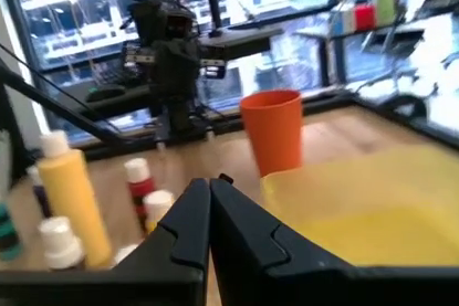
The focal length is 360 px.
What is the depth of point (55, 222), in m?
0.332
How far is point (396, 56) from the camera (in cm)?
324.8
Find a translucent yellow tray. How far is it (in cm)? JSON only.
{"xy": [406, 207], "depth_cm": 39.8}
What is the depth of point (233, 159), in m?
0.636
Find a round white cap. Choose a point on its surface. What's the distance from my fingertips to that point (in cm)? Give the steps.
Where the fingertips would meet: at (213, 191), depth ~ 10.9 cm
Round white cap: at (64, 254), depth ~ 32.5 cm
Ahead = object depth - fingertip depth = 32.5 - 10.9 = 21.6 cm
Right of the fingertips ~ -11.5 cm
Down from the fingertips ~ 9.5 cm
Straight-line distance = sqrt(ahead**2 + right**2 + down**2) = sqrt(21.6**2 + (-11.5)**2 + 9.5**2) = 26.2 cm
